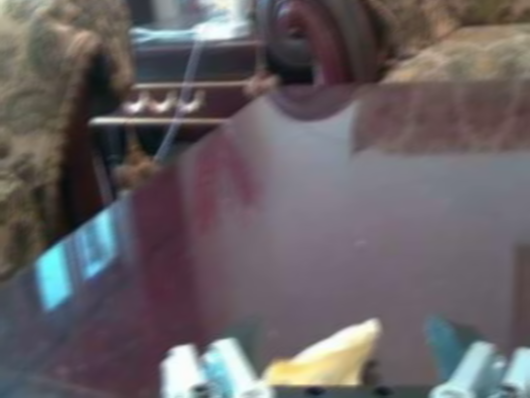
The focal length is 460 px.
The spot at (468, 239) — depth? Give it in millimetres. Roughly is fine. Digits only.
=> 316
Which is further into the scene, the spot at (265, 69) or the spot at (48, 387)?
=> spot at (265, 69)
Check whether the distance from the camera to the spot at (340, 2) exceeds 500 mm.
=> Yes
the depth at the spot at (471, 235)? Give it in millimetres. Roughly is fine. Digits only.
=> 320
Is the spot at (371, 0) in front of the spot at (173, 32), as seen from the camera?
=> Yes
